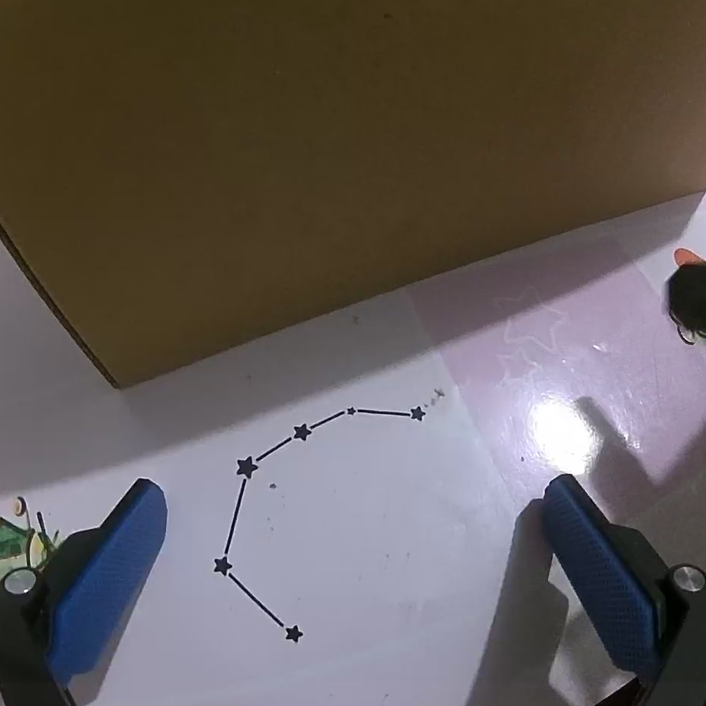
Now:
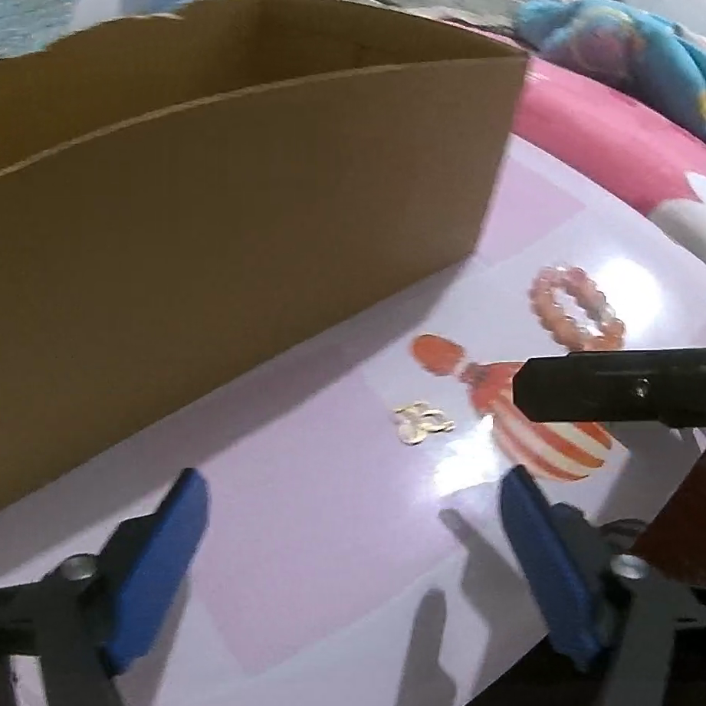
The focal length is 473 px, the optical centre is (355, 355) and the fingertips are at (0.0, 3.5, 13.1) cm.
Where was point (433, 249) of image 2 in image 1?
[681, 174]
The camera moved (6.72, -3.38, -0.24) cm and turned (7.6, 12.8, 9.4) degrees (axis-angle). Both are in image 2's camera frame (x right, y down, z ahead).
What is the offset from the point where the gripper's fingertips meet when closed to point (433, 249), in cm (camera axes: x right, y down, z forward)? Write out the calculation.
Same point in image 1: (681, 174)
Lens distortion: too large to triangulate
Depth: about 21.5 cm
Right of the camera = (x - centre x) * depth / focal length = (433 - 355) * 21.5 / 473 = 3.5 cm
Down from the camera = (y - centre y) * depth / focal length = (249 - 355) * 21.5 / 473 = -4.8 cm
Offset = (right, down, depth) - fingertips = (3.5, -4.8, 21.5) - (0.0, 3.5, 13.1) = (3.5, -8.3, 8.4) cm
Is that point where the fingertips would close? no
